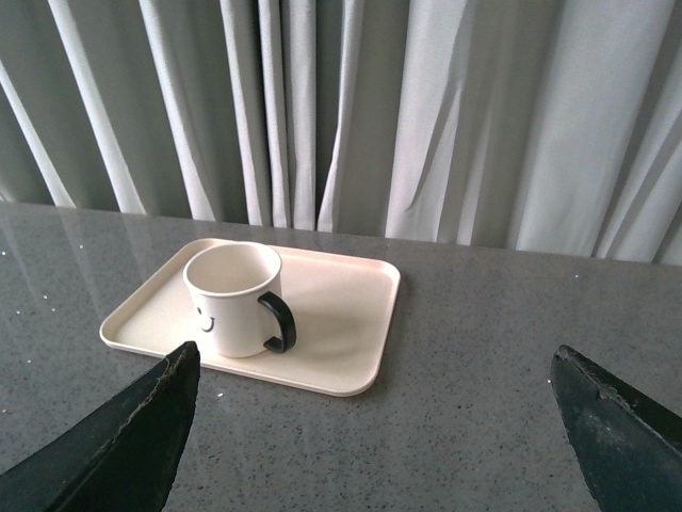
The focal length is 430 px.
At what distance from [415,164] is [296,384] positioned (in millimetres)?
318

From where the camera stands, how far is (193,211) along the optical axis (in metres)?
0.701

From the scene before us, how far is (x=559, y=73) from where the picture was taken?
18.68 inches

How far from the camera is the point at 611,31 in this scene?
42.8 centimetres

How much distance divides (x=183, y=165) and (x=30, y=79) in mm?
256

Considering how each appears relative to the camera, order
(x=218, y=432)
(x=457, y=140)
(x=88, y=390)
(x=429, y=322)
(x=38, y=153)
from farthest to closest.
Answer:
1. (x=38, y=153)
2. (x=457, y=140)
3. (x=429, y=322)
4. (x=88, y=390)
5. (x=218, y=432)

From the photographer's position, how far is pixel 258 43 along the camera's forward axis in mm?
533

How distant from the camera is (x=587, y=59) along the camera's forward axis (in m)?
0.451

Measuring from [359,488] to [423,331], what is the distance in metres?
0.193

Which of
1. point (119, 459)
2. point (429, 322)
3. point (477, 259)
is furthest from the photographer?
point (477, 259)

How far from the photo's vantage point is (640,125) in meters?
0.475

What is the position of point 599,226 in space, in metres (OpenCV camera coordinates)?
(0.337, -0.045, 0.549)

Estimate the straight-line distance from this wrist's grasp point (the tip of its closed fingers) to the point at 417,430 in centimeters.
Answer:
29.0

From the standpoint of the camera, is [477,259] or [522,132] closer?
[522,132]

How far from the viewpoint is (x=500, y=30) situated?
0.455 m

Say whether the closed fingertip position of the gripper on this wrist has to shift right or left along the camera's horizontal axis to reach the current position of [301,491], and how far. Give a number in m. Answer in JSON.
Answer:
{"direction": "left", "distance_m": 0.038}

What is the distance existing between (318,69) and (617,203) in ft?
1.361

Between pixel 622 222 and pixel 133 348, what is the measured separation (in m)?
0.600

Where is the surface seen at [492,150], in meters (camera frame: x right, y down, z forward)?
(0.193, -0.141, 0.540)

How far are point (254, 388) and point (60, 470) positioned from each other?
35.2 centimetres

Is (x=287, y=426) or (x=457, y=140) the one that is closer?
(x=287, y=426)

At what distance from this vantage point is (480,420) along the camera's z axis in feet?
1.201

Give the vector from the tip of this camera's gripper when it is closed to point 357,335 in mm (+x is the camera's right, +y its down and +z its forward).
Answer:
(10, 58, 358)

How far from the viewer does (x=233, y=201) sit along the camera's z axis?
2.274 ft

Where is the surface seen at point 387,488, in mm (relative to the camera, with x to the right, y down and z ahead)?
(34, 170, 316)

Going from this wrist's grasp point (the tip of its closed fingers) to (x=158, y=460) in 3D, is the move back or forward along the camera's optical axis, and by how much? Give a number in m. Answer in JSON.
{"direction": "back", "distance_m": 0.020}

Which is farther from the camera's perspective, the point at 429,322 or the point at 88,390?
the point at 429,322
